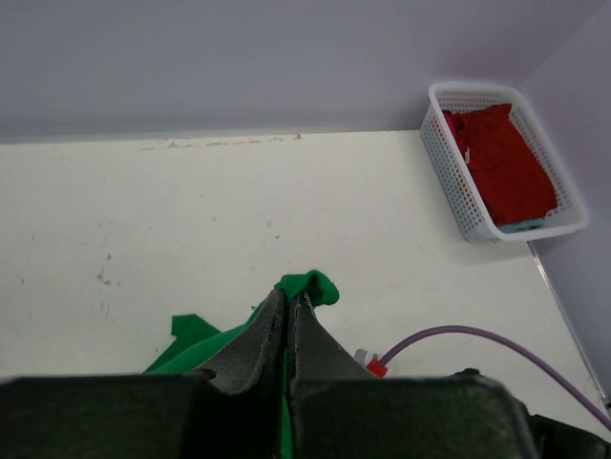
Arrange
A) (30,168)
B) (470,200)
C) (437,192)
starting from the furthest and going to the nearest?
(437,192) > (470,200) > (30,168)

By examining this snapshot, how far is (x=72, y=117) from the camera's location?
1.856 ft

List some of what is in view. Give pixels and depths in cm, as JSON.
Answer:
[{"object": "basket", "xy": [458, 196], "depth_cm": 71.0}]

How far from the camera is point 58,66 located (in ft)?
1.59

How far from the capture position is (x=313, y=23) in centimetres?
53.2

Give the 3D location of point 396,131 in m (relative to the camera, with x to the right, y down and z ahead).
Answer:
(0.183, -0.218, 0.802)

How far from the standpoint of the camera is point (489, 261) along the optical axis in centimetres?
73.5

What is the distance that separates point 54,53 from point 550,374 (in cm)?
92.5

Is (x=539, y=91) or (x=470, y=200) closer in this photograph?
(x=470, y=200)

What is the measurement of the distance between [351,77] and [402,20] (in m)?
0.12

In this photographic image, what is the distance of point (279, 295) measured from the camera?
13.2cm

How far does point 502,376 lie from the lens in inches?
25.28

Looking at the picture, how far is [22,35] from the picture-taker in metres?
0.44

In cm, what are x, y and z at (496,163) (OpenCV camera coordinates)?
(37.9, -14.0, 75.6)

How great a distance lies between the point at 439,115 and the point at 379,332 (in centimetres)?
42.0

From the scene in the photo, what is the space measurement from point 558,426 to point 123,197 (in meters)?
0.61

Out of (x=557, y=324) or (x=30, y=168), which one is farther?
(x=557, y=324)

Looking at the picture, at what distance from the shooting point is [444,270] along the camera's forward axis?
695 mm
